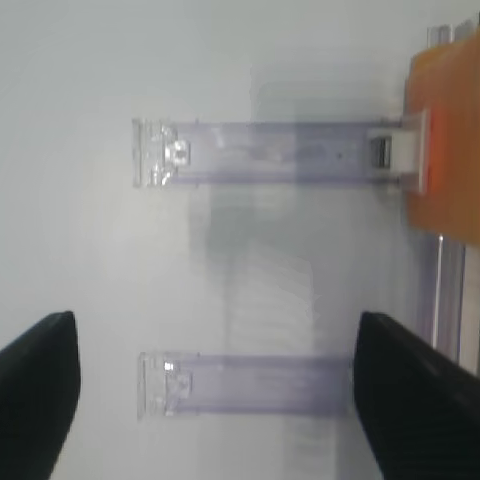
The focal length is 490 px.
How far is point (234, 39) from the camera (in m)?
0.282
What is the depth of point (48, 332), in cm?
10.3
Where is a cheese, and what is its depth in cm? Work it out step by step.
Pixel: (456, 131)
Edges: (468, 37), (468, 243)
Size in pixels = 243 - 37 = 206 px
Physical size: about 8.3 cm
Distance from the camera = focal length * physical size / size in pixels = 490 * 8.3 / 206 = 19.7 cm
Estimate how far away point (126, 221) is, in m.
0.295
